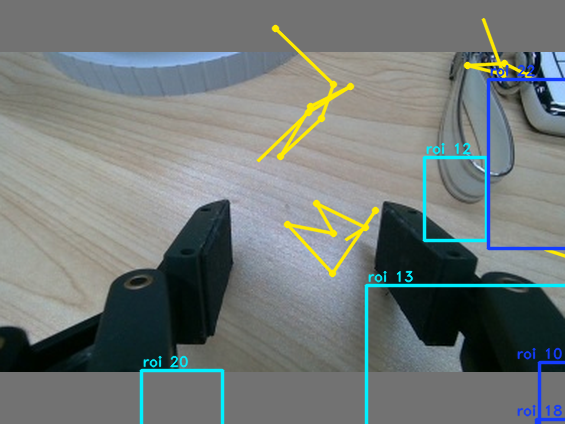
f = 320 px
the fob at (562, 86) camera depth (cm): 13.3
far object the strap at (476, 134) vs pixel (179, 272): strap at (476, 134)
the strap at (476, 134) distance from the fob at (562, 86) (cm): 3.9
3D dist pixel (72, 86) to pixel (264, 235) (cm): 12.6
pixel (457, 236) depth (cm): 11.4
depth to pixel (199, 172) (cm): 12.7
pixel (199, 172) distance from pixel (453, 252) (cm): 9.5
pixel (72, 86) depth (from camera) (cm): 15.3
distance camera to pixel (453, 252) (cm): 6.7
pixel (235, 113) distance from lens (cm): 14.4
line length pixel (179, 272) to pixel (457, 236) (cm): 9.8
